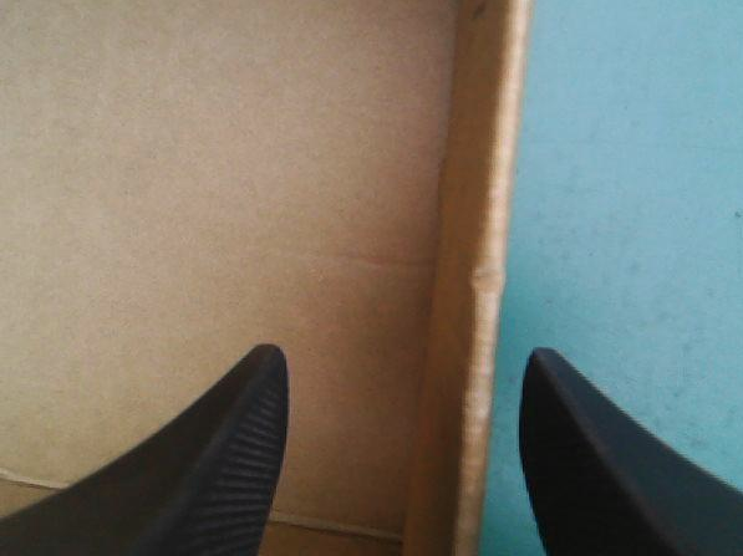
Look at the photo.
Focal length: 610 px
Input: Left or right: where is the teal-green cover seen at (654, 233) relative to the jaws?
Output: right
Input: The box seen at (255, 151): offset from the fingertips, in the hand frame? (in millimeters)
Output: left by 45 mm, up by 28 mm and forward by 84 mm
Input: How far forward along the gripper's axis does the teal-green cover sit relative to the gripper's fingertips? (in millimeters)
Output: 70 mm
